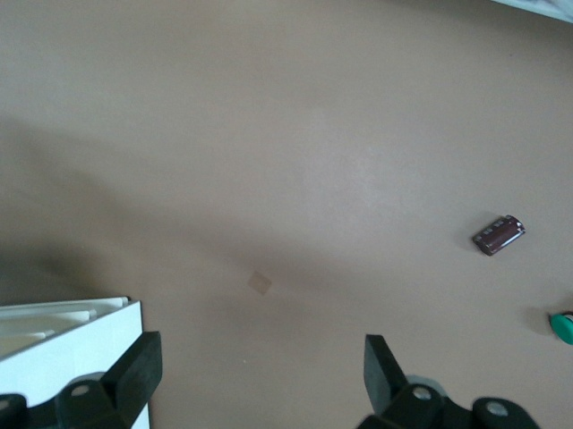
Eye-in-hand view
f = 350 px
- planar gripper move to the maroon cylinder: 28.1 centimetres to the right, then 0.9 centimetres up.
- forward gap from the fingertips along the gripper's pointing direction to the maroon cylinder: 26.6 centimetres.
